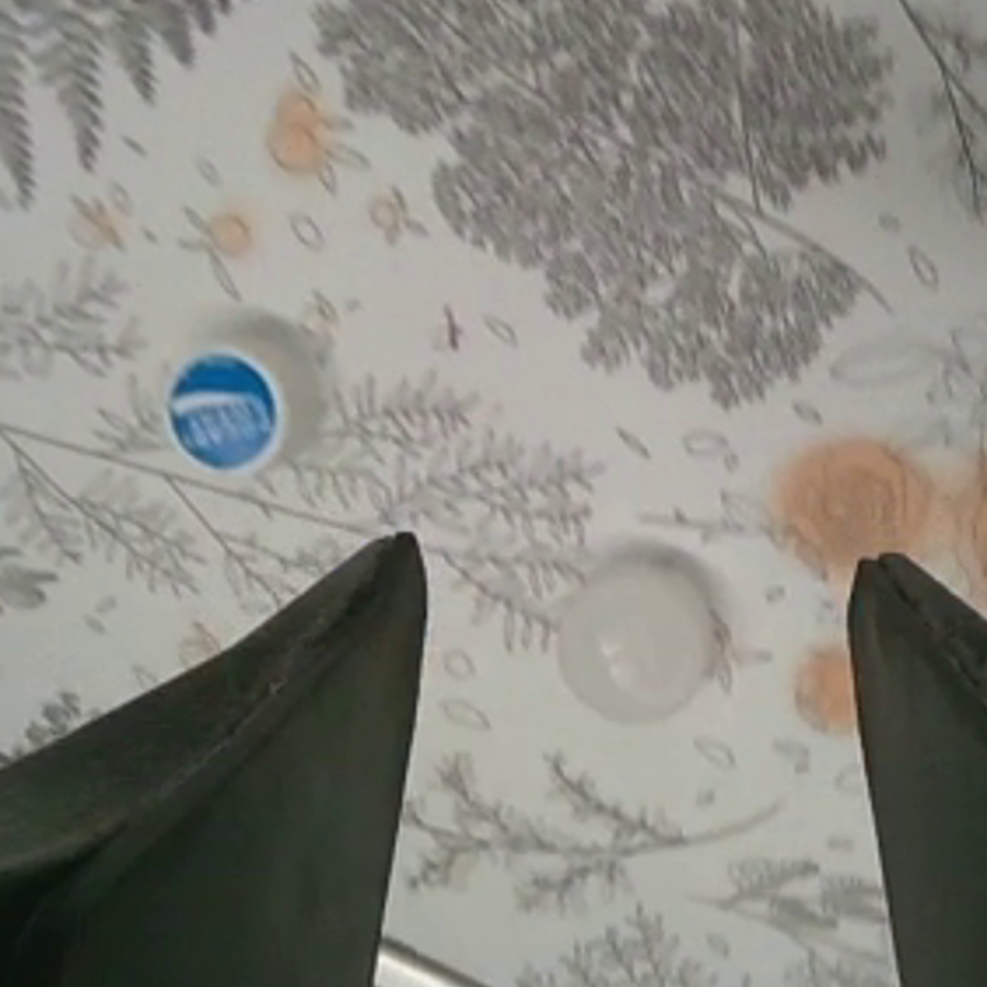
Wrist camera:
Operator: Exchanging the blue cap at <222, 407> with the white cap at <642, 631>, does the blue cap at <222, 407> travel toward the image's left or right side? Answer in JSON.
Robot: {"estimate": "right"}
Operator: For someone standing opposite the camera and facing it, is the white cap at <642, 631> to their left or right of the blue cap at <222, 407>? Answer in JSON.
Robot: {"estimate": "left"}
